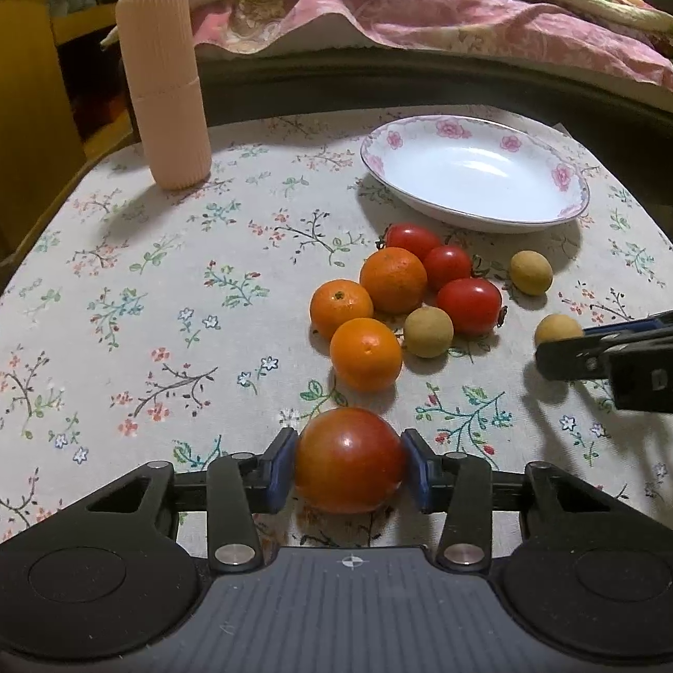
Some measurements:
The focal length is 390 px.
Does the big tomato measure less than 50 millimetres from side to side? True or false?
true

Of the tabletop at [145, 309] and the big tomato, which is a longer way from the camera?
the tabletop

